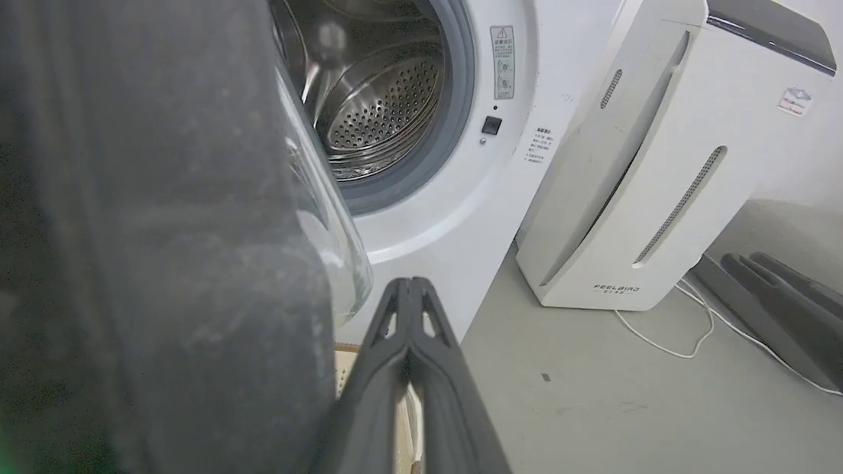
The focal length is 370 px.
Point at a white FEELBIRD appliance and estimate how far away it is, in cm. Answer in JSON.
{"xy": [659, 169], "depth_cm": 72.1}
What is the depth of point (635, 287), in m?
0.97
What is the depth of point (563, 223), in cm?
91.3
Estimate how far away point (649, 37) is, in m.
0.69
